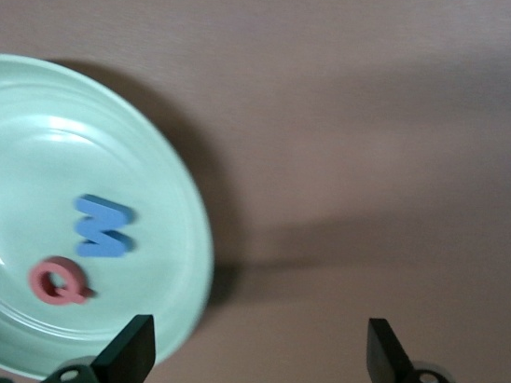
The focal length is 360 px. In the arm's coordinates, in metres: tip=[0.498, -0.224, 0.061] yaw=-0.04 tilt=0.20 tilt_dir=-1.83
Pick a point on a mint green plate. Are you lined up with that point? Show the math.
Mint green plate: at (39, 139)
Spot straight below the gripper: (273, 265)
Gap right in the picture ≈ -0.132 m
Gap up in the picture ≈ 0.083 m
Picture right, in the arm's axes = (cos(yaw), sin(yaw)) = (cos(-0.04), sin(-0.04)) = (0.999, -0.040)
Picture up, in the arm's axes = (-sin(yaw), cos(yaw)) = (0.040, 0.999)
Move = gap right × picture right + gap up × picture up = -0.132 × (0.999, -0.040) + 0.083 × (0.040, 0.999) = (-0.129, 0.088) m
New position = tip + move = (0.498, -0.224) + (-0.129, 0.088) = (0.369, -0.136) m
Length of the move = √((-0.129)² + 0.088²) = 0.156 m
Lined up (within 0.02 m)? 0.156 ≥ 0.02, so no
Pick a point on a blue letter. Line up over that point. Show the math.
Blue letter: at (103, 225)
Spot straight below the gripper: (273, 265)
Gap right in the picture ≈ -0.098 m
Gap up in the picture ≈ 0.032 m
Picture right, in the arm's axes = (cos(yaw), sin(yaw)) = (cos(-0.04), sin(-0.04)) = (0.999, -0.040)
Picture up, in the arm's axes = (-sin(yaw), cos(yaw)) = (0.040, 0.999)
Move = gap right × picture right + gap up × picture up = -0.098 × (0.999, -0.040) + 0.032 × (0.040, 0.999) = (-0.097, 0.036) m
New position = tip + move = (0.498, -0.224) + (-0.097, 0.036) = (0.401, -0.188) m
Length of the move = √((-0.097)² + 0.036²) = 0.103 m
Lined up before moving (within 0.02 m)? 0.103 ≥ 0.02, so no
